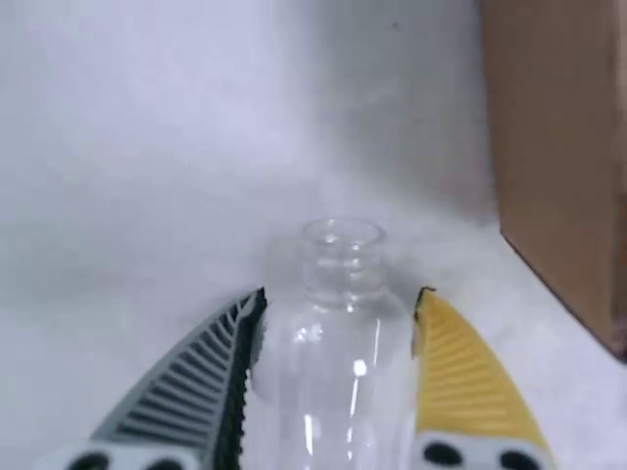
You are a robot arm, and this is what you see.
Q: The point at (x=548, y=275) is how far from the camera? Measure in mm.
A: It's about 87 mm away.
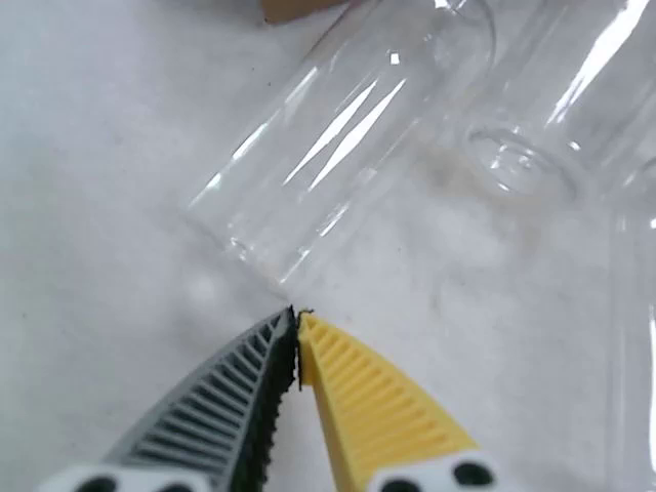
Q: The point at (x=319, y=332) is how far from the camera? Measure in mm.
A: It's about 120 mm away.
